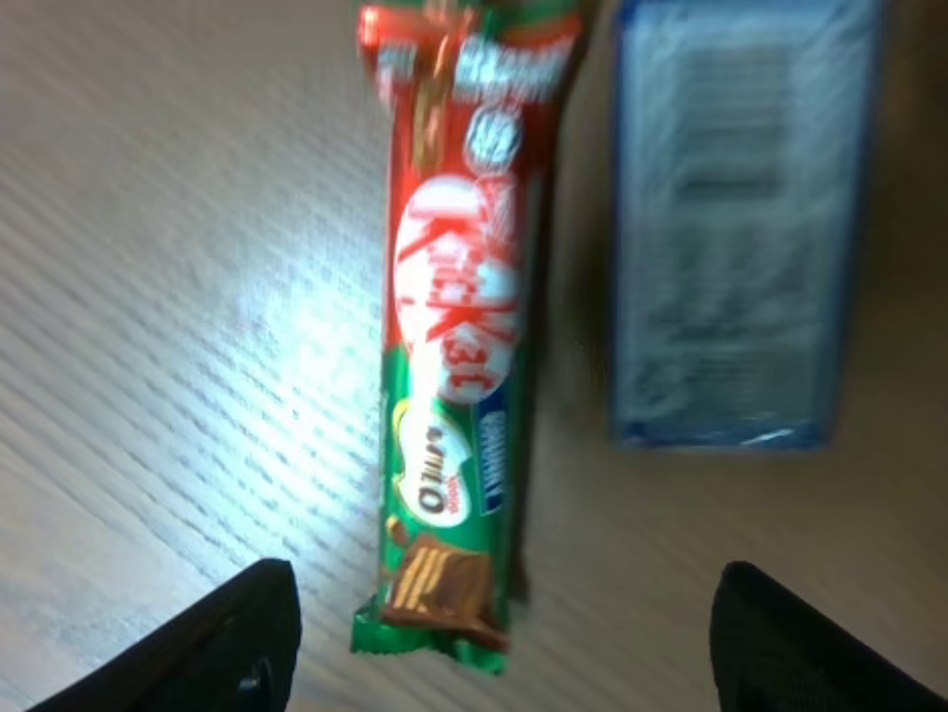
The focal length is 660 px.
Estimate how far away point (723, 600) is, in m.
0.091
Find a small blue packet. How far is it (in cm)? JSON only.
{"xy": [747, 77], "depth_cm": 10.0}
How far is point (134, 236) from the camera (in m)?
0.143
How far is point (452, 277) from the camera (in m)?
0.119
